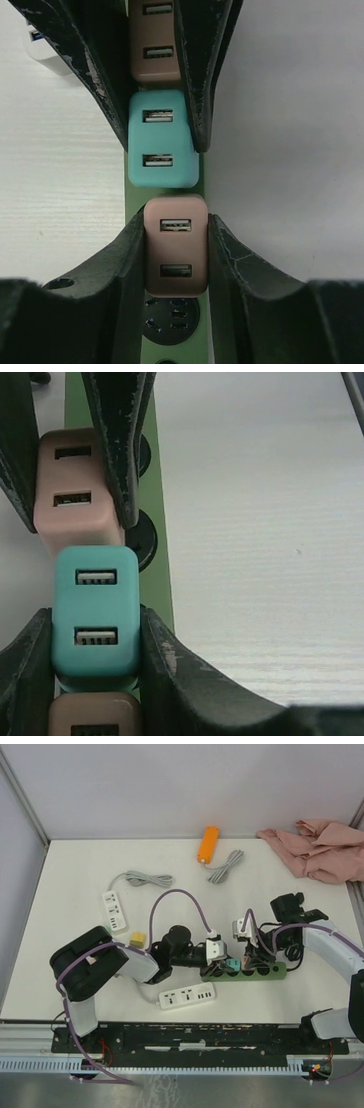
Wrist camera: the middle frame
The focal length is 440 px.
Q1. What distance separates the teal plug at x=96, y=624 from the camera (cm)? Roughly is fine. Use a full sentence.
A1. From the lens, the teal plug at x=96, y=624 is about 12 centimeters away.

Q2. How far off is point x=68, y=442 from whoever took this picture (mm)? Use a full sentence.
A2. The camera is separated from point x=68, y=442 by 142 millimeters.

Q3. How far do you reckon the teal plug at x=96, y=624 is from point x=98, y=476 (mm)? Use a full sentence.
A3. The teal plug at x=96, y=624 and point x=98, y=476 sit about 47 millimeters from each other.

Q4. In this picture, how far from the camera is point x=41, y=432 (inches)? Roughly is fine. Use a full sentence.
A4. The range from the camera to point x=41, y=432 is 10 inches.

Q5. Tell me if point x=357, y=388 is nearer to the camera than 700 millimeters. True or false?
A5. True.

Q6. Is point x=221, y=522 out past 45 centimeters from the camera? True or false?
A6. False.

